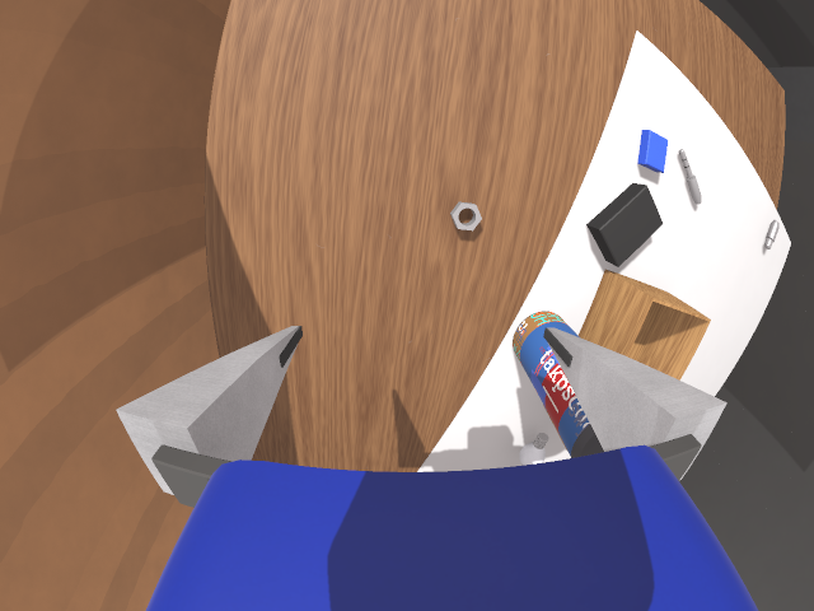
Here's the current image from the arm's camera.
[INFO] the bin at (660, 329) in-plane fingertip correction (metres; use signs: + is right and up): +0.257, -0.056
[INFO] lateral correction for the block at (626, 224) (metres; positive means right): +0.169
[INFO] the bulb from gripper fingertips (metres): 0.263
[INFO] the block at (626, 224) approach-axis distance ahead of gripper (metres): 0.094
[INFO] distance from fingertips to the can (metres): 0.111
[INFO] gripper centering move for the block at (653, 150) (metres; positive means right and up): +0.201, +0.114
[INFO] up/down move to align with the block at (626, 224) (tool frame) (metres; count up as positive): +0.046
